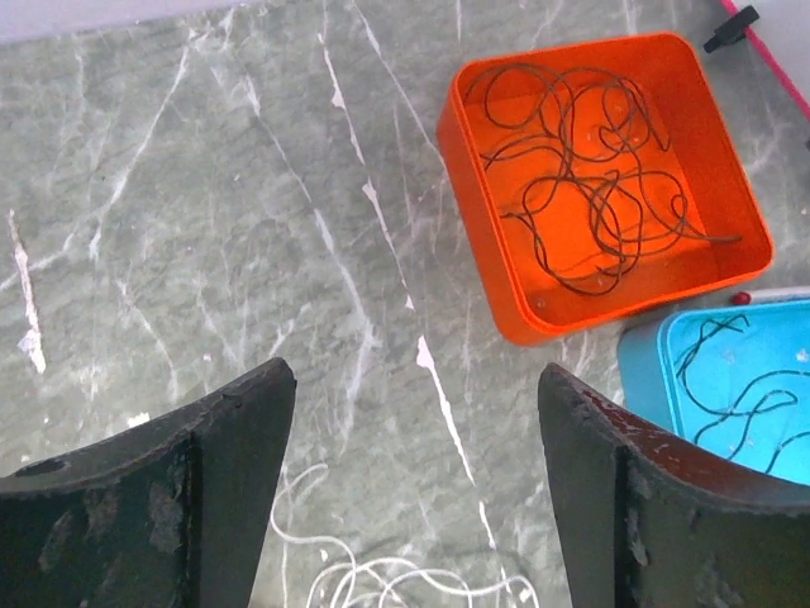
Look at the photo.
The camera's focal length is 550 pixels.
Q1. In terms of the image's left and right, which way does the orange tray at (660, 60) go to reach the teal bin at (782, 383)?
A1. Right.

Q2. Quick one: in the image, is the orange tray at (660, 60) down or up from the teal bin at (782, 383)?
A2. Up.

